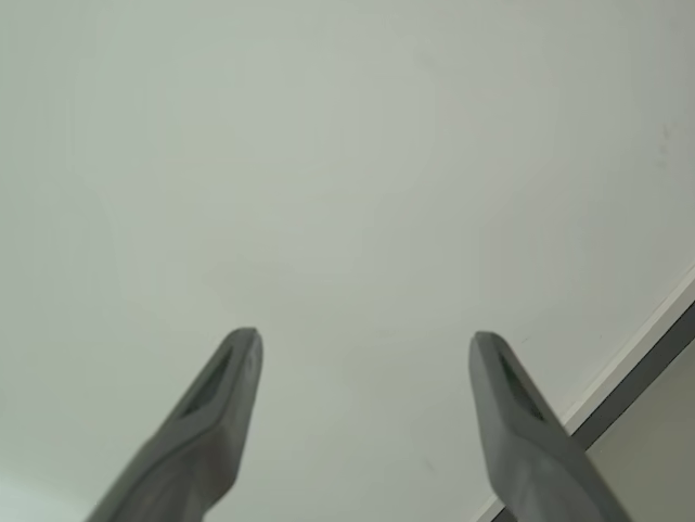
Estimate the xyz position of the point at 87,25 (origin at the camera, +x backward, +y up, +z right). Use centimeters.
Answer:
(-59.1, 24.7, -27.4)

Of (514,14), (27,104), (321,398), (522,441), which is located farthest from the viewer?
(321,398)

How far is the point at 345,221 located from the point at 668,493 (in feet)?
1.727

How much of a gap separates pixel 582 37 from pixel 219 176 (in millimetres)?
424

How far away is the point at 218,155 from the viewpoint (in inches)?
25.05

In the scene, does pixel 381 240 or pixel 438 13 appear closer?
pixel 438 13

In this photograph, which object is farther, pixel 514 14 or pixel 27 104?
pixel 27 104

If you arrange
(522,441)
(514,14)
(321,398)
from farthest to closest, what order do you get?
(321,398), (514,14), (522,441)

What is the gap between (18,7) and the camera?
23.17 inches

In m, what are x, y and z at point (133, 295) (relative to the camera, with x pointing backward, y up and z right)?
(-0.731, -0.049, -0.290)

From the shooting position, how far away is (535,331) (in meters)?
0.693

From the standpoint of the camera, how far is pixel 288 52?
58.0cm

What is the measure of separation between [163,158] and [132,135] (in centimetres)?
4.1

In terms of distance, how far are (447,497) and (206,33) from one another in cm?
75.1

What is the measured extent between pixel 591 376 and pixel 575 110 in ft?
1.206

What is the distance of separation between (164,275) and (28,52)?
0.287m

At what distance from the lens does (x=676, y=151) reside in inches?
22.84

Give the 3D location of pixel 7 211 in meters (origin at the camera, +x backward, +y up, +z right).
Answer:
(-0.695, 0.062, -0.433)

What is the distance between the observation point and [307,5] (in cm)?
56.0

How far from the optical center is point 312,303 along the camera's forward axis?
2.323ft

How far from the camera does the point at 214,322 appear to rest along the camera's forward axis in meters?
0.734

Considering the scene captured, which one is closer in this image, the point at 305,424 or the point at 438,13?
the point at 438,13

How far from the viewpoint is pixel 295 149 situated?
2.045ft
